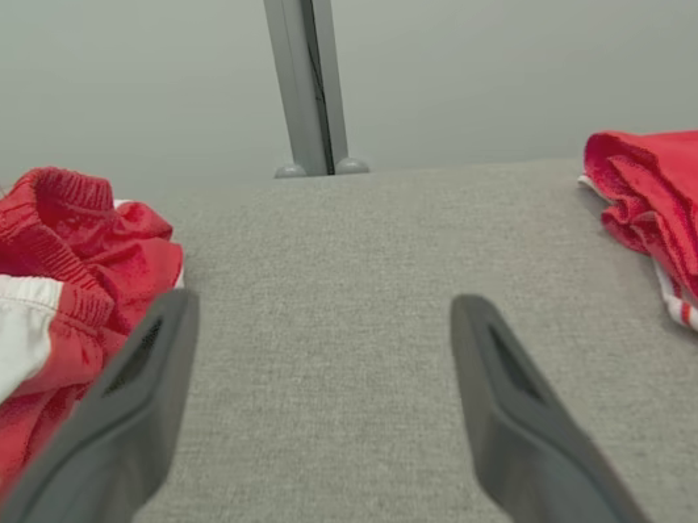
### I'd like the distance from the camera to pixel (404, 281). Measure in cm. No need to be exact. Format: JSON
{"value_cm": 30}

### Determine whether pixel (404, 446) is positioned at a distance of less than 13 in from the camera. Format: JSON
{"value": true}

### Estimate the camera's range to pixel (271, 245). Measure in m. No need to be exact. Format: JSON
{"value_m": 0.35}

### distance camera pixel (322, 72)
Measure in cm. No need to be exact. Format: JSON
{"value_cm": 67}

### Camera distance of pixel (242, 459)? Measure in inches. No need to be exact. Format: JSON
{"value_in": 9}

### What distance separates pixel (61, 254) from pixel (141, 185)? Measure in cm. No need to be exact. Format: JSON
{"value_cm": 52}

